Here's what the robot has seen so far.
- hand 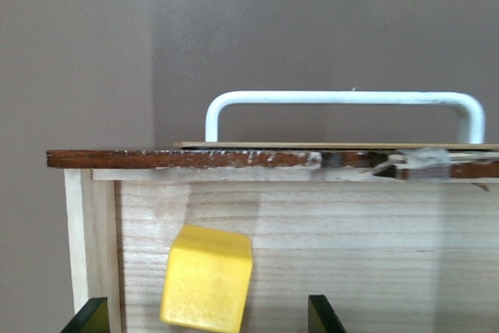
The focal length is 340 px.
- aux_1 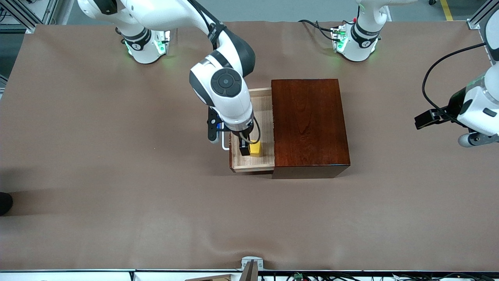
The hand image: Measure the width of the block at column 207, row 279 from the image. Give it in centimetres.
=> For the block at column 207, row 279, the width is 5.0 cm.
